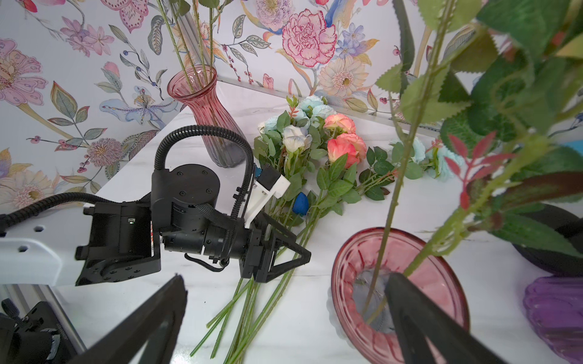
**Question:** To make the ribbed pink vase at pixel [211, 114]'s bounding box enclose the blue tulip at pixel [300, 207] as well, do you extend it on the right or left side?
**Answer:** Right.

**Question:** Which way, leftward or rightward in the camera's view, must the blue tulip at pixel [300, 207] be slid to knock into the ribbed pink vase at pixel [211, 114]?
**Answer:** Leftward.

